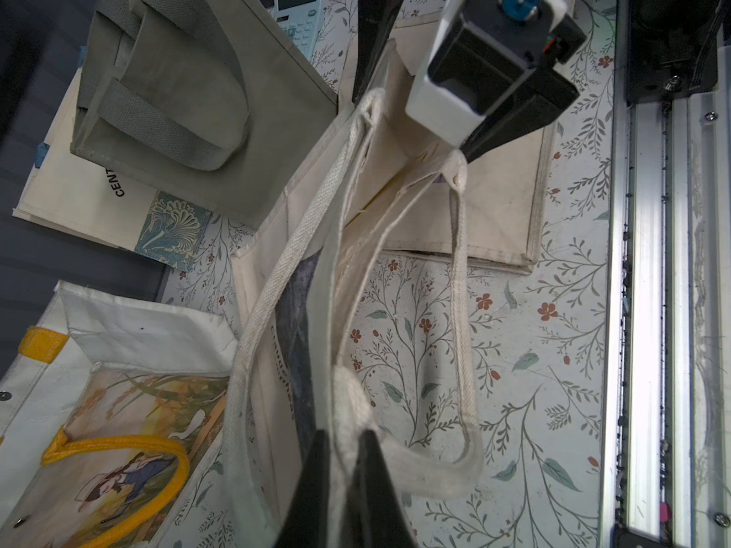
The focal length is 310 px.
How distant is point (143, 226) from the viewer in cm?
51.5

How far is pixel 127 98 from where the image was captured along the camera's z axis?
29.7cm

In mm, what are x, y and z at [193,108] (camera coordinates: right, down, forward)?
(-204, -183, 348)

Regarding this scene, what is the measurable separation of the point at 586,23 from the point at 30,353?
30.73 inches

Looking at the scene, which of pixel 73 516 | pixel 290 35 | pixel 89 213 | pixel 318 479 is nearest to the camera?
pixel 318 479

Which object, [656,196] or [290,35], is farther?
[290,35]

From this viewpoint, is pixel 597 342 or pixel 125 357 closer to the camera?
pixel 125 357

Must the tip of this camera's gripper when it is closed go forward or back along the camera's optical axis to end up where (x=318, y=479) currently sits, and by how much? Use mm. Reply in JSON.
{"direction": "back", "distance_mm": 22}

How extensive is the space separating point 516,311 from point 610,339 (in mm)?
86

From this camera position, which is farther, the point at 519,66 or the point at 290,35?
the point at 290,35

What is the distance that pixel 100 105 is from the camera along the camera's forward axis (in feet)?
0.967

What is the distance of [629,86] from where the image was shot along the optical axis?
1.243 feet

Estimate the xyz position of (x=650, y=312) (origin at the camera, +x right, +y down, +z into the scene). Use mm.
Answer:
(280, 35, 327)

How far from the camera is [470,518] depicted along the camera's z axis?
0.332 metres

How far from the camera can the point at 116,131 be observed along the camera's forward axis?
321mm

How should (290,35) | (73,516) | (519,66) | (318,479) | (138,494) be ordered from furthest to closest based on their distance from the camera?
(290,35), (138,494), (73,516), (519,66), (318,479)

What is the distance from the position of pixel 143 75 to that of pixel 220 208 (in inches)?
6.57

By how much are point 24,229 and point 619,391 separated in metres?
0.782

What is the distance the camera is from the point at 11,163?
15.85 inches

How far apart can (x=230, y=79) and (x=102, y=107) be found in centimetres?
14.1

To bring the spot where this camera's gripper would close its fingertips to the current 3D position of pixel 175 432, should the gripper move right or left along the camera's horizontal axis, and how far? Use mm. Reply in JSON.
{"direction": "left", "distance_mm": 230}

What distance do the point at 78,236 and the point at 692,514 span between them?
0.802 meters

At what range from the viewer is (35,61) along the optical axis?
1.373ft

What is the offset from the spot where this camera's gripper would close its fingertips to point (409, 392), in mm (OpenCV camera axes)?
(60, 87, 289)

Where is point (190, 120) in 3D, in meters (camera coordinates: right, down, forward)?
(-0.208, -0.170, 0.349)

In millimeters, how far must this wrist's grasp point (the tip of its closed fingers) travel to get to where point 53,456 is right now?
319

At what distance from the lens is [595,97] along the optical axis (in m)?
0.395
